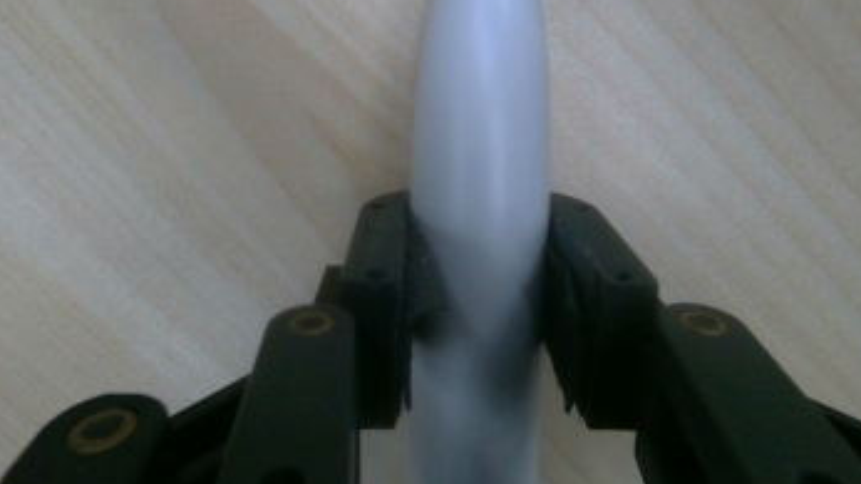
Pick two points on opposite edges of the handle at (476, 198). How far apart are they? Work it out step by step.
Actual size ≈ 2.3 cm
Opposite edges: (410, 198), (549, 198)
Apparent size = 549 - 410 = 139 px
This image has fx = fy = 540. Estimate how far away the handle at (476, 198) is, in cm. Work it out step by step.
Depth = focal length · actual size / apparent size = 540 · 2.3 / 139 = 8.9 cm
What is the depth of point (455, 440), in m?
0.090
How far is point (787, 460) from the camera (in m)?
0.049
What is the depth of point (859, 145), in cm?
11.3
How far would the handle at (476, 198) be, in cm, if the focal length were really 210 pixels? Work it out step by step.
Depth = focal length · actual size / apparent size = 210 · 2.3 / 139 = 3.5 cm
